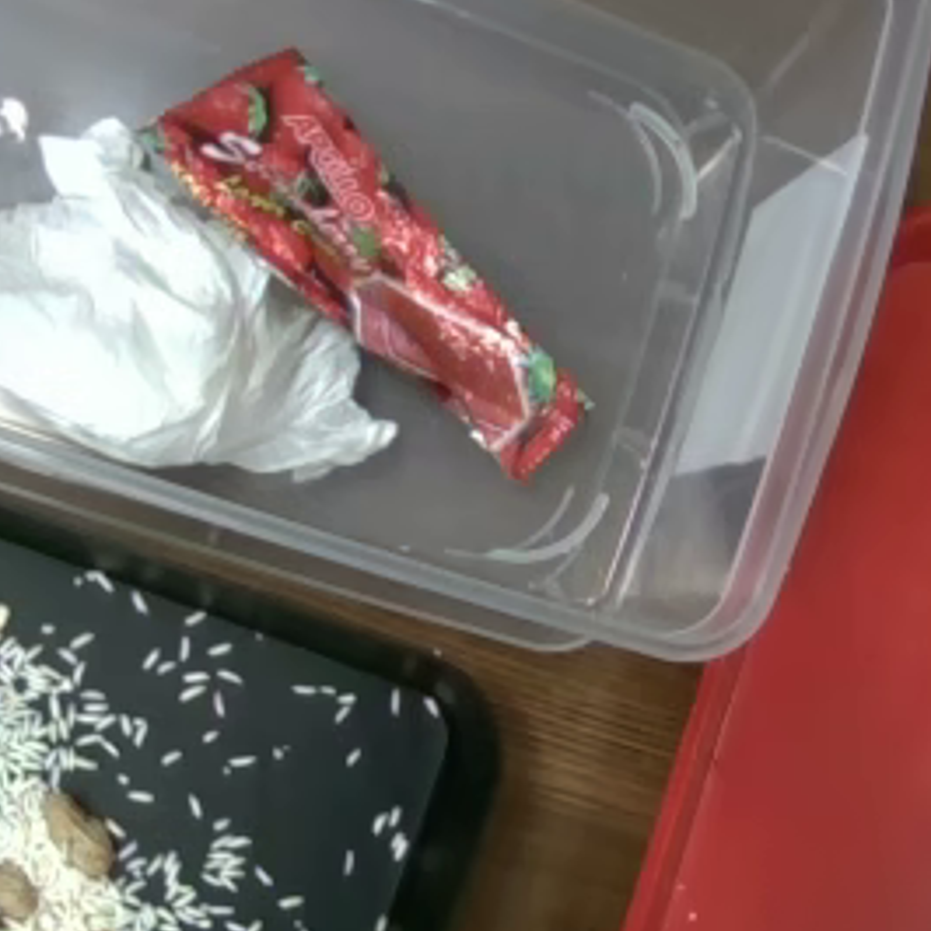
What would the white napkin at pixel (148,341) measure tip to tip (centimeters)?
10.0 cm, roughly.
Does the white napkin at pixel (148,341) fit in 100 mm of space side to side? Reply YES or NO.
YES
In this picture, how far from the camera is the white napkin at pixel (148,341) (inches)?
Roughly 10.9 in from the viewpoint.
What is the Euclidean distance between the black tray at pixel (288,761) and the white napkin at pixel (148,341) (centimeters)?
12.0 cm or so.
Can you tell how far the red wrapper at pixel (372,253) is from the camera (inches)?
Roughly 12.5 in from the viewpoint.
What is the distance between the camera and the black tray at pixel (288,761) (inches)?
Its depth is about 12.5 in.
